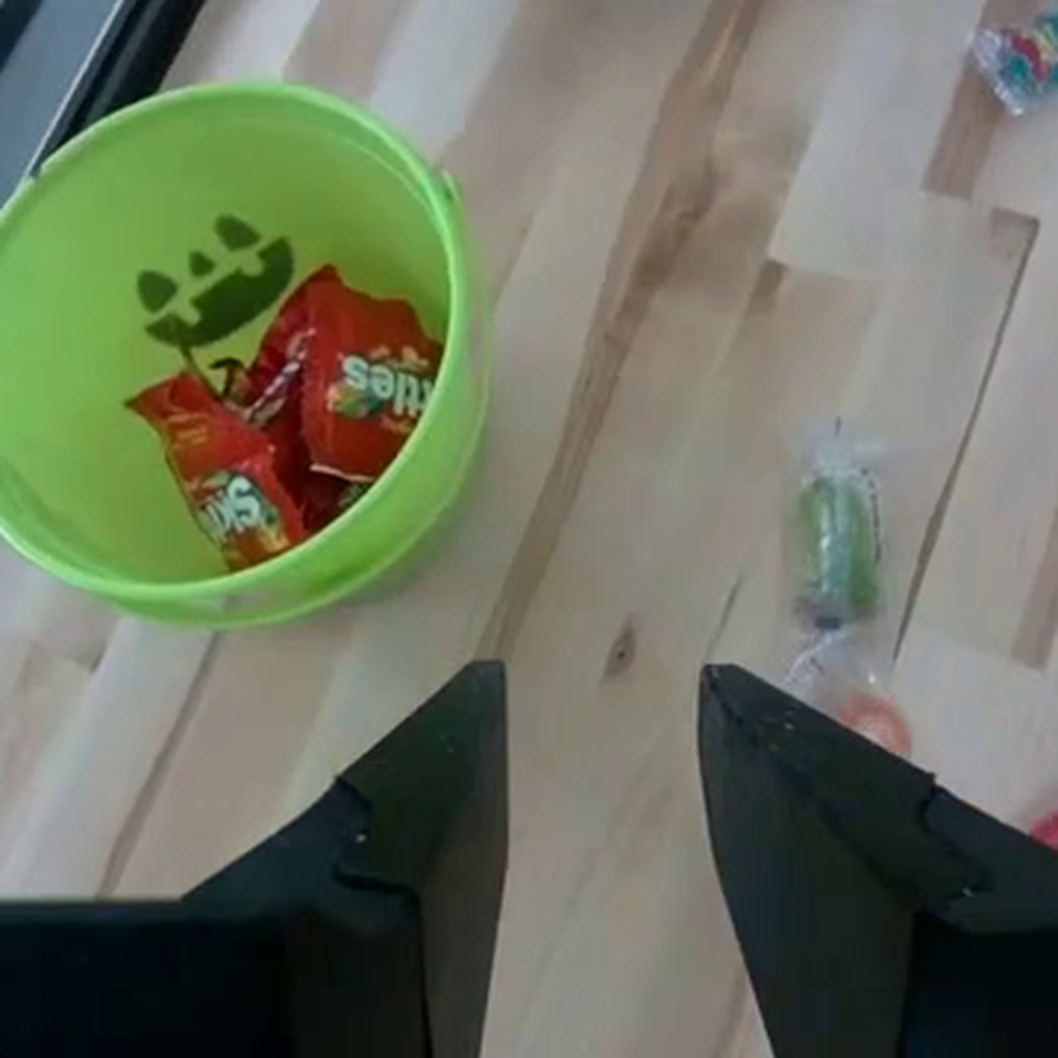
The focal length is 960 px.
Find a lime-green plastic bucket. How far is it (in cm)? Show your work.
Position in the image: (239, 186)
Edge pixels: (216, 86), (216, 624)
Size in pixels = 624 - 86 = 538 px
Physical size ≈ 15.1 cm
Depth = focal length · physical size / size in pixels = 960 · 15.1 / 538 = 26.9 cm
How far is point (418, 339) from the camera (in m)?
0.31
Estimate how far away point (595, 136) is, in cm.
37.2
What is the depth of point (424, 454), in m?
0.23
